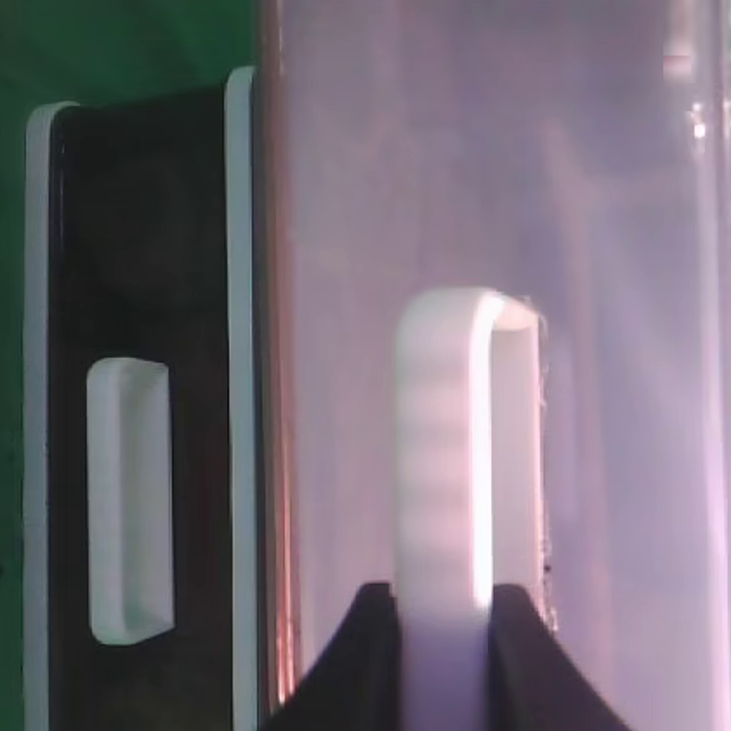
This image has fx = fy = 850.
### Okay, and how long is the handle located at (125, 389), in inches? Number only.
4.0

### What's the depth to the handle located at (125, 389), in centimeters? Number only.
31.1

